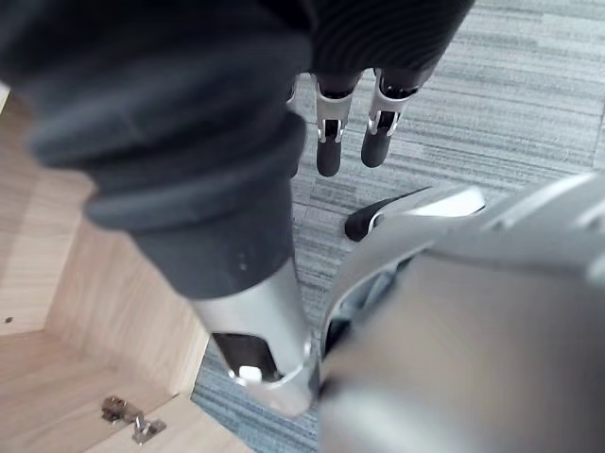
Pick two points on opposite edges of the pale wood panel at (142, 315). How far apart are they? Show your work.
Real span ≈ 35.9 cm
Opposite edges: (61, 272), (204, 348)
Apparent span = sqrt((204 - 61)^2 + (348 - 272)^2) = 162 px
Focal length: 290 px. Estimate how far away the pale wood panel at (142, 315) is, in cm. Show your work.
Depth = focal length * real span / apparent span = 290 * 35.9 / 162 = 64.3 cm
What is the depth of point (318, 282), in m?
0.585
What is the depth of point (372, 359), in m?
0.070
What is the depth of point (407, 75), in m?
0.113
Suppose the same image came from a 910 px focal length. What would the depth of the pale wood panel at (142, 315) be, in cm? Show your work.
Depth = focal length * real span / apparent span = 910 * 35.9 / 162 = 201.7 cm
